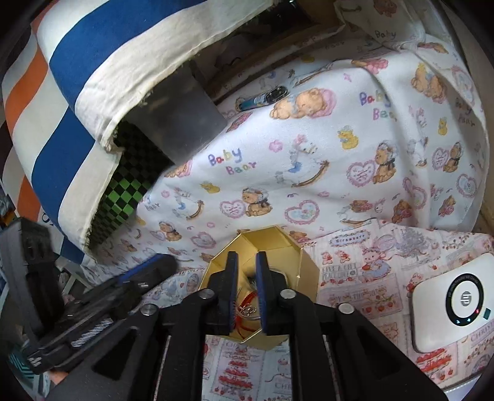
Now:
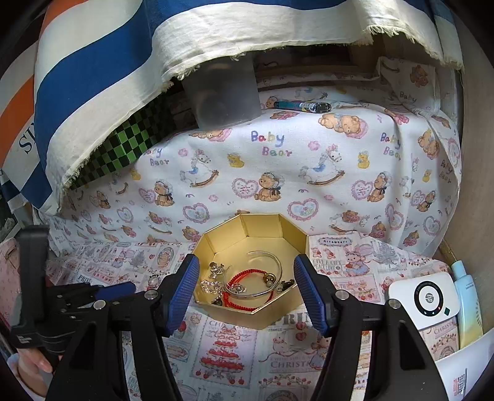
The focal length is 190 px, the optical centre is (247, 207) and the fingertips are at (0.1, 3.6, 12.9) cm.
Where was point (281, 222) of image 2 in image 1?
[281, 232]
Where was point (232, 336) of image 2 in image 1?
[243, 357]
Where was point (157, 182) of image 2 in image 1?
[160, 223]
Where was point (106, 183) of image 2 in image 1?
[124, 232]
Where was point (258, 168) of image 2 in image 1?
[234, 188]
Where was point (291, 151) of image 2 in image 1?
[255, 161]
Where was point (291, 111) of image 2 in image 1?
[250, 111]
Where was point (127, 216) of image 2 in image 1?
[152, 254]
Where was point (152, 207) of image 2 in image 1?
[167, 243]
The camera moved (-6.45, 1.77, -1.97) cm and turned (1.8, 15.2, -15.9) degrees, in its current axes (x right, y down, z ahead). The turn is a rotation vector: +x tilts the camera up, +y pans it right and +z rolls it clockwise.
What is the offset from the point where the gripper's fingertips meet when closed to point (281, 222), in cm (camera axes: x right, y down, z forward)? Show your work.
Match in image 1: (281, 232)
Lens distortion: small
Without the rotation = (281, 232) rotated by (-1.8, -15.2, 15.9) degrees = (222, 239)
Disparity in x = 222 - 281 = -59 px
Pixels from centre = 222 - 247 = -25 px
Depth = (focal length * move right - pixels from centre * move ahead) / disparity = (190 * (-6.45) - (-25) * (-1.97)) / (-59) = (-1225.5 - 49.25) / (-59) = -1274.75 / (-59) = 21.6 cm
Right of the camera = (x - centre x) * depth / focal length = (281 - 247) * 21.6 / 190 = 3.9 cm
Down from the camera = (y - centre y) * depth / focal length = (222 - 207) * 21.6 / 190 = 1.7 cm
Offset = (right, down, depth) - fingertips = (3.9, 1.7, 21.6) - (0.1, 3.6, 12.9) = (3.8, -1.9, 8.7) cm
If I closed now, would that point be between the fingertips? no
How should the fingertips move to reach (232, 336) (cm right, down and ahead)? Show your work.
Match in image 1: (243, 357)
Lens distortion: too large to triangulate
Depth ≈ 14.5 cm
Right of the camera ≈ -1.4 cm
Down from the camera ≈ 11.8 cm
Offset = (right, down, depth) - fingertips = (-1.4, 11.8, 14.5) - (0.1, 3.6, 12.9) = (-1.5, 8.2, 1.6) cm
If I closed now, would that point be between the fingertips? no
